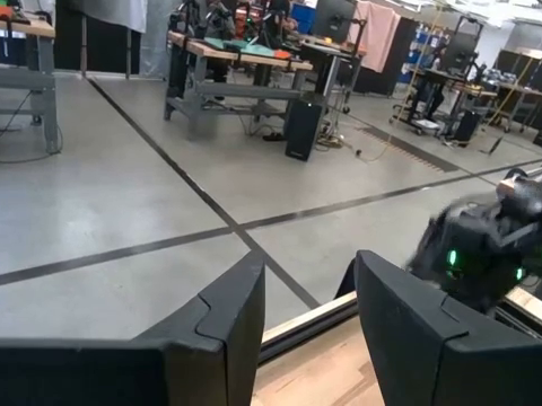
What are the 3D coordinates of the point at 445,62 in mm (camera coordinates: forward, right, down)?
(5155, 2498, -2014)

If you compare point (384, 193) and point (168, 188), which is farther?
point (384, 193)

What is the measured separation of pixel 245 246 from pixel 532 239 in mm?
1930

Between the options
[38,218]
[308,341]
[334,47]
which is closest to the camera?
[308,341]

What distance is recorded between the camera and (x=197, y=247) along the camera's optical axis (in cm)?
213.5

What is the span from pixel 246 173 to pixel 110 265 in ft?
5.275

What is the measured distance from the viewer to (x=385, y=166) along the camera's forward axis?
418.8cm

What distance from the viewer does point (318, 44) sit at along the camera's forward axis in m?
4.075

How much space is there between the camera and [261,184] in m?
3.090

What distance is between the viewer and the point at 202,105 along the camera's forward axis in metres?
3.587

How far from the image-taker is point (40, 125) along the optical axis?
3102 mm

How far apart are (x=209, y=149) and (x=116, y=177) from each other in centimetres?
106.2

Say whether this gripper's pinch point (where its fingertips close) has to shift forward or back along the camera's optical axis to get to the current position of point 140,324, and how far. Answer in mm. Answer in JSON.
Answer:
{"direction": "forward", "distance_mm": 1462}

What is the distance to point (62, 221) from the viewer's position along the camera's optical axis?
2.085 metres

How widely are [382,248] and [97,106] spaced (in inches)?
126.17

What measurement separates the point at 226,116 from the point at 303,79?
3.465 feet

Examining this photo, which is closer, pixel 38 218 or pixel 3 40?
pixel 38 218

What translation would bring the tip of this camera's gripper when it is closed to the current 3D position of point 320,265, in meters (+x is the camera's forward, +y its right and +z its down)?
(2.129, 0.288, 0.365)

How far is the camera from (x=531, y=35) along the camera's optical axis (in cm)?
511.4

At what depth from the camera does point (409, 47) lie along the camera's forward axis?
564.5cm

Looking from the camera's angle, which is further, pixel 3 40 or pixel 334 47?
pixel 334 47

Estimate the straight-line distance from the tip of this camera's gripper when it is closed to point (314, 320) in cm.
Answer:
47.1

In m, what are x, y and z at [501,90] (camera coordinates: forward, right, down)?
(5.501, 3.555, -1.730)

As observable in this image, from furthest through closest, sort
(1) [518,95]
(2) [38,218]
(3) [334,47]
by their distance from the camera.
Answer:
(1) [518,95], (3) [334,47], (2) [38,218]

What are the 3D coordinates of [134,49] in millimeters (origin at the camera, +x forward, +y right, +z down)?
(4918, -1814, -2055)

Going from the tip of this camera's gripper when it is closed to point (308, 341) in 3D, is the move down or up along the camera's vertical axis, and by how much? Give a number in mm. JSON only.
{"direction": "down", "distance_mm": 180}

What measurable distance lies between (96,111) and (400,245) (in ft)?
10.409
